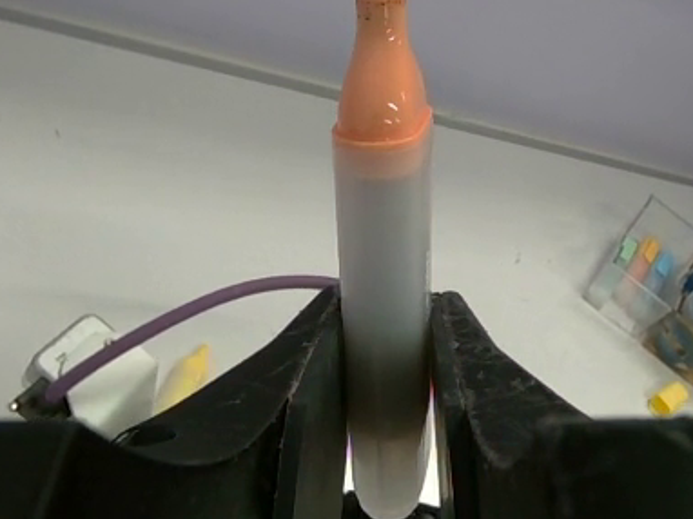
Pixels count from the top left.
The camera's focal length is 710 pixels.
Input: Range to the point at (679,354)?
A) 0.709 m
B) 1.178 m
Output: A)
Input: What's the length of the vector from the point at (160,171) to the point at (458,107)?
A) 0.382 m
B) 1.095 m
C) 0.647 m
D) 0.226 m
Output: A)
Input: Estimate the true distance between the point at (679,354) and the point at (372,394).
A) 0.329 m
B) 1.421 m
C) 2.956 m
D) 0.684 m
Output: D)
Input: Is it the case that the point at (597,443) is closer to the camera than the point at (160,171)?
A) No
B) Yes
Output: B)
